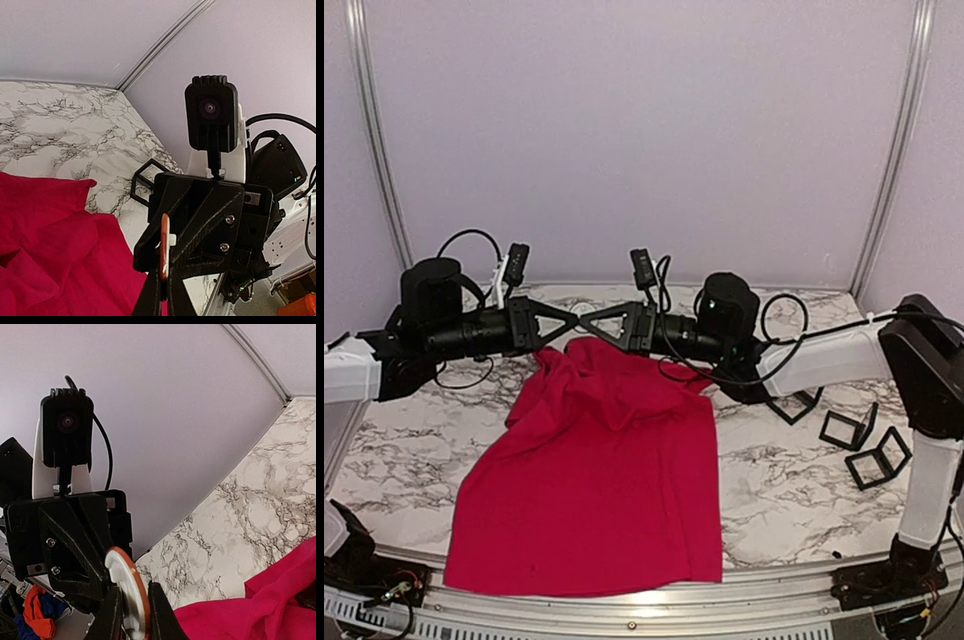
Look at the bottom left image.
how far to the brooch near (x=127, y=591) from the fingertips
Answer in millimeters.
15 mm.

